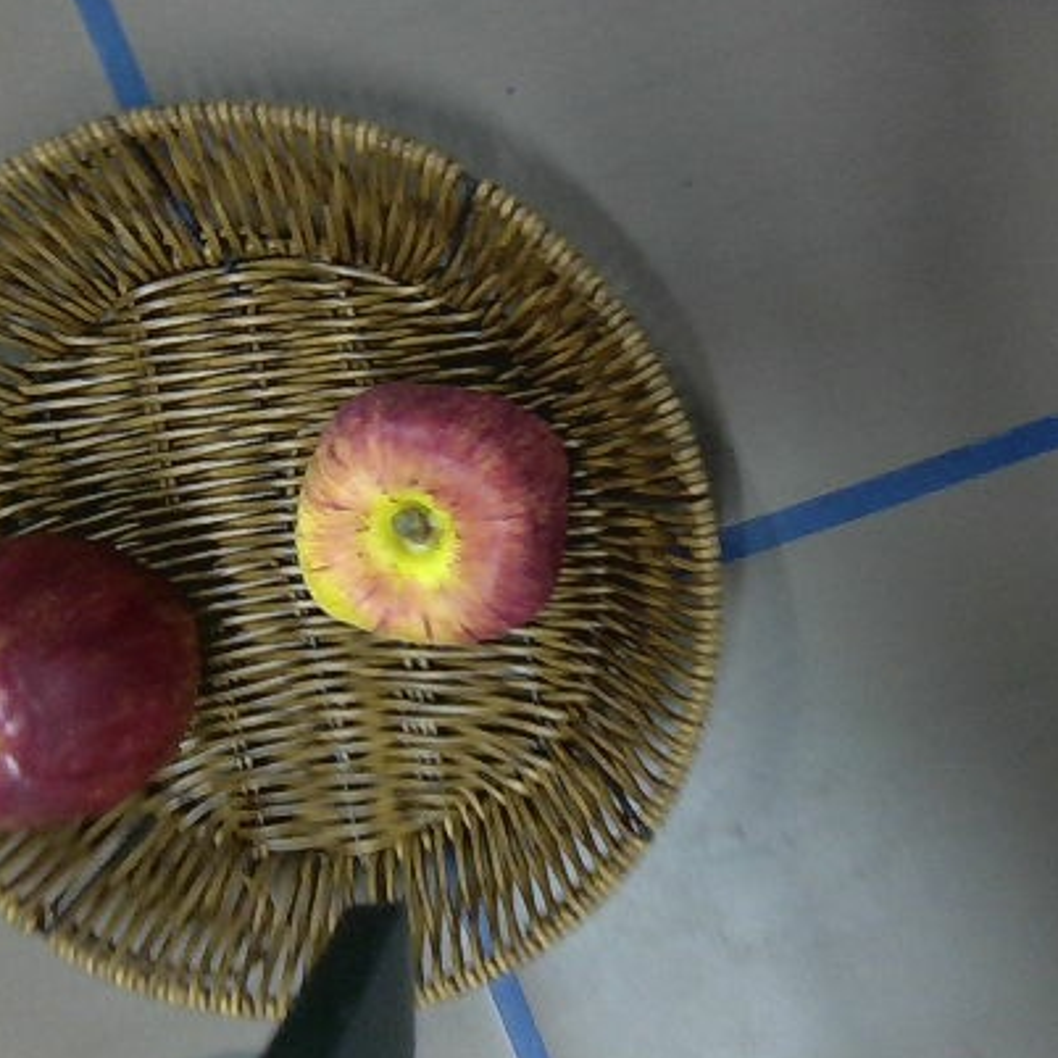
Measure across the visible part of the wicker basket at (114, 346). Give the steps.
True span ≈ 24.5 cm
Edge pixels: (39, 145), (502, 972)
Span in the image = sqrt((502 - 39)^2 + (972 - 145)^2) = 948 px
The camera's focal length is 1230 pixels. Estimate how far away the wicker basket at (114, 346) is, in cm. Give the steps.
Depth = focal length * true span / span in the image = 1230 * 24.5 / 948 = 31.8 cm
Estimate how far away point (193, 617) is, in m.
0.344
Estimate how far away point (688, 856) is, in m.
0.375
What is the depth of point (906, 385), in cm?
34.6
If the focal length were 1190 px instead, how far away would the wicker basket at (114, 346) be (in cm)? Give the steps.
Depth = focal length * true span / span in the image = 1190 * 24.5 / 948 = 30.8 cm
